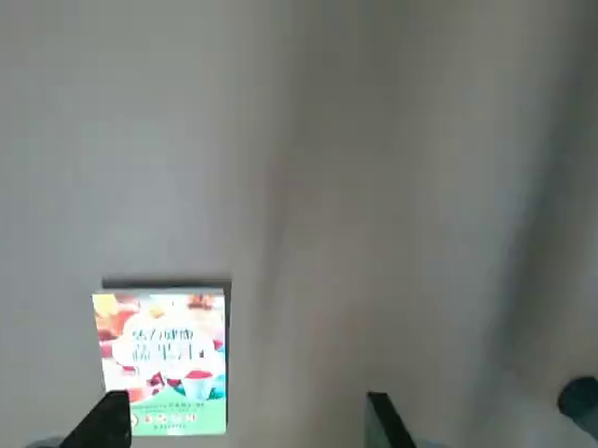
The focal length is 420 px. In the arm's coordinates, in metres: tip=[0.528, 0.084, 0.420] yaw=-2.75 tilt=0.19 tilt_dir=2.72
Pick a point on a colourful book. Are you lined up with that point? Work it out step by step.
Colourful book: pixel (161, 336)
Spot straight below the gripper: (229, 219)
Error right in the image ≈ -0.099 m
Error up in the image ≈ -0.157 m
Image right, in the arm's axes = (cos(yaw), sin(yaw)) = (cos(-2.75), sin(-2.75)) = (-0.924, -0.382)
Image up, in the arm's axes = (-sin(yaw), cos(yaw)) = (0.382, -0.924)
Move = error right × image right + error up × image up = -0.099 × (-0.924, -0.382) + (-0.157) × (0.382, -0.924) = (0.032, 0.183) m
Target = tip + move = (0.528, 0.084) + (0.032, 0.183) = (0.560, 0.267) m
Length of the move = √(0.032² + 0.183²) = 0.186 m
Lined up (within 0.02 m)? 0.186 ≥ 0.02, so no
